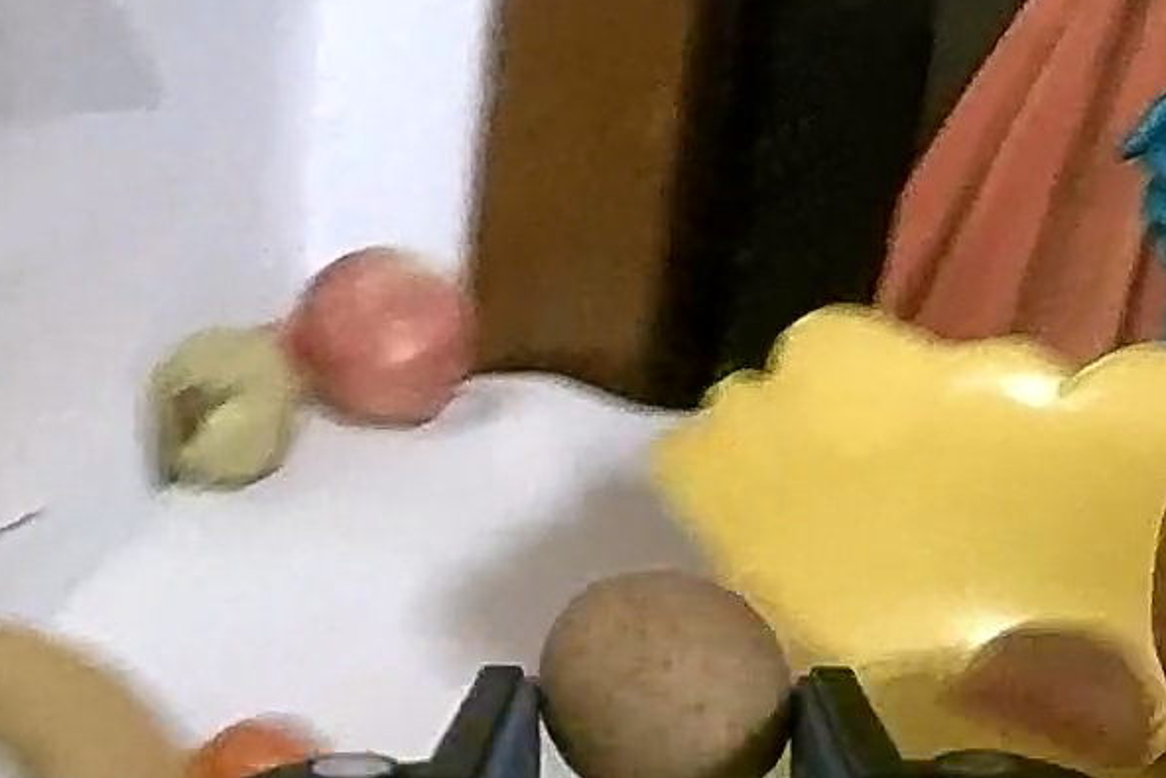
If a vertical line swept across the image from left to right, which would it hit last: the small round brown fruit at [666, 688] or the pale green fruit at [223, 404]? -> the small round brown fruit
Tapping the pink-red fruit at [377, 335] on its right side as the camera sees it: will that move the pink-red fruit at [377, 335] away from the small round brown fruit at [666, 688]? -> yes
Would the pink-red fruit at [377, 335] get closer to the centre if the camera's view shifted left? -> yes
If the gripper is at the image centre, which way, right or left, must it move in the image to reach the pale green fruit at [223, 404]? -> left
